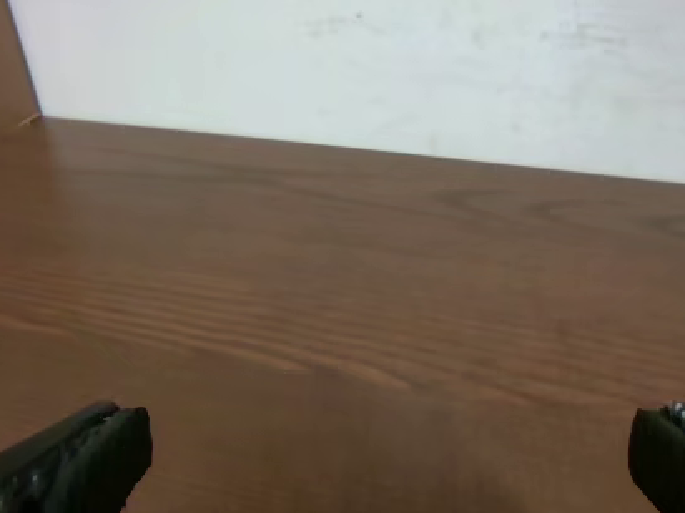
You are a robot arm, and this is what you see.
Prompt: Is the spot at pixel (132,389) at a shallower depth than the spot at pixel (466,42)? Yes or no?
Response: Yes

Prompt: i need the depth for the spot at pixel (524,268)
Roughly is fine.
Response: 42 cm

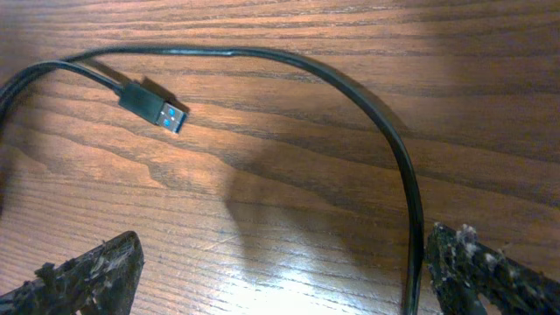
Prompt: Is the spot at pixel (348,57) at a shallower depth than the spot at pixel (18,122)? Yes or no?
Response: Yes

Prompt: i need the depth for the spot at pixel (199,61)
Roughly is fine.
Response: 15 cm

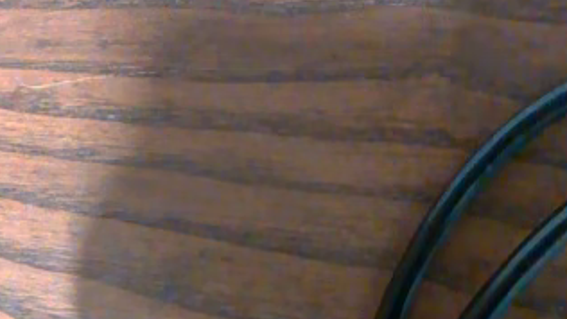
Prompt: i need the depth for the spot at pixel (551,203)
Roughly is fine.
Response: 10 cm

